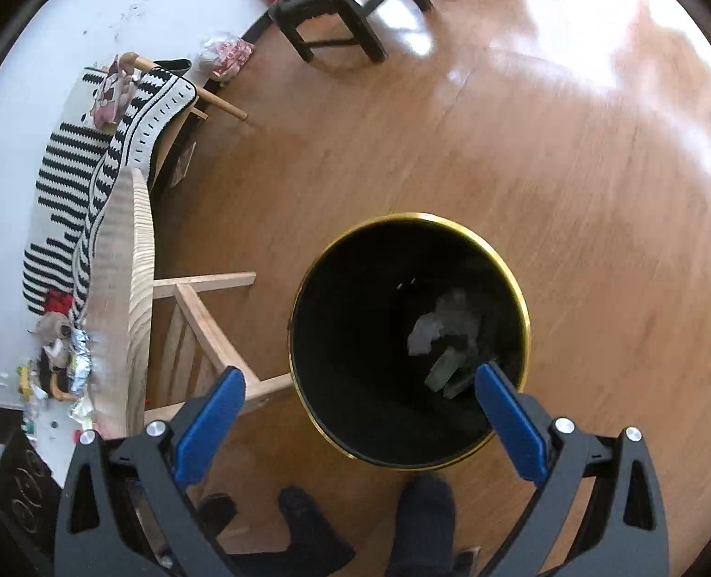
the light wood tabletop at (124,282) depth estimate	208 millimeters
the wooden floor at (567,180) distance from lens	380 millimeters
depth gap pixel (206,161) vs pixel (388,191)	530 millimeters
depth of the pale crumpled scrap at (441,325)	442 millimeters
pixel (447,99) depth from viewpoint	522 millimeters
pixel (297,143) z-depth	754 millimeters
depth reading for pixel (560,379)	359 millimeters
